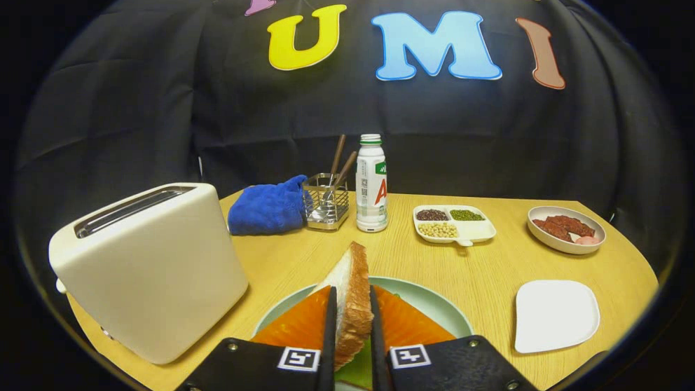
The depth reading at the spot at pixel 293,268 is 34 cm.
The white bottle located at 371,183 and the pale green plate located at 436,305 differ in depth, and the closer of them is the pale green plate.
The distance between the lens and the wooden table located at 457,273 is 30 cm.
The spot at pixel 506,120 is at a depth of 49 cm.
